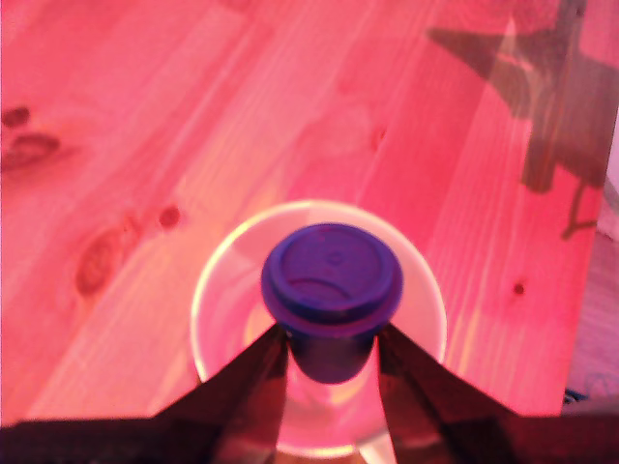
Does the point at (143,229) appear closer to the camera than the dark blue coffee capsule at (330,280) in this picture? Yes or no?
No.
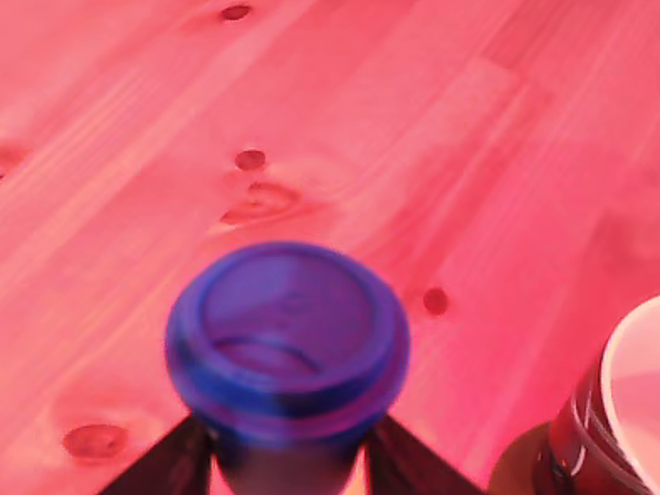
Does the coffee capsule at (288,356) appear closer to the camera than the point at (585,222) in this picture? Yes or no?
Yes.
